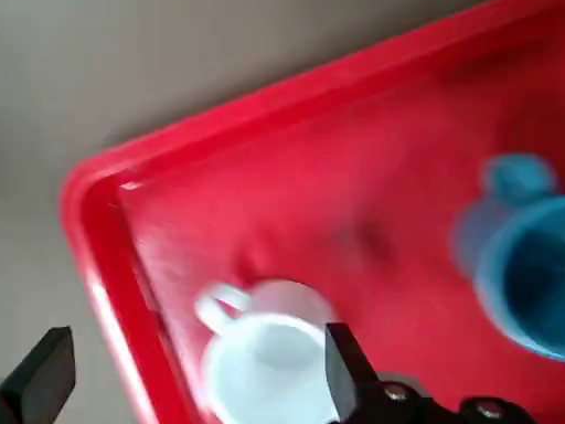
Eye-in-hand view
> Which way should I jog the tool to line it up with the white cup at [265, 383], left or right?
right
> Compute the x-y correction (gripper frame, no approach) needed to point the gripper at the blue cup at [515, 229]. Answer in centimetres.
14.0 centimetres to the right; 2.7 centimetres up
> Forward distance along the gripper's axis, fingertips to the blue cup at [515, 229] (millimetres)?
40 millimetres
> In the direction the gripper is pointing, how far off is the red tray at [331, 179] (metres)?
0.119 metres
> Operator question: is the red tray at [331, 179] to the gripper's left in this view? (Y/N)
N
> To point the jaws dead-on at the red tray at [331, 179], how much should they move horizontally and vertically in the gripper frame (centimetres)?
7.4 centimetres to the right; 4.1 centimetres up
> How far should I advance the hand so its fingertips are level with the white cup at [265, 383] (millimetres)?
101 millimetres
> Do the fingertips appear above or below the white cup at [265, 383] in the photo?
above
